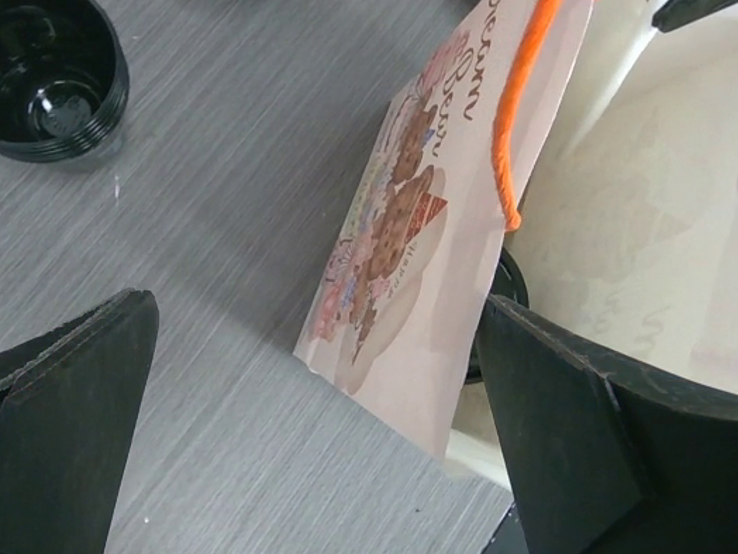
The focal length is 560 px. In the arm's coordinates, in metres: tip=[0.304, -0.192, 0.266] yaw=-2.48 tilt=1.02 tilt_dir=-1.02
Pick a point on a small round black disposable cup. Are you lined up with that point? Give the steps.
Small round black disposable cup: pixel (23, 66)
Spot straight below the gripper: (255, 307)
Error right in the image ≈ -0.141 m
Error up in the image ≈ 0.138 m
Image right, in the arm's axes = (cos(yaw), sin(yaw)) = (cos(-2.48), sin(-2.48)) = (-0.789, -0.614)
Image up, in the arm's axes = (-sin(yaw), cos(yaw)) = (0.614, -0.789)
Move = error right * image right + error up * image up = -0.141 * (-0.789, -0.614) + 0.138 * (0.614, -0.789) = (0.196, -0.022) m
Goal = tip + move = (0.304, -0.192) + (0.196, -0.022) = (0.500, -0.214) m
Distance to move = sqrt(0.196^2 + (-0.022)^2) = 0.197 m
Lined up (within 0.02 m)? 0.197 >= 0.02, so no
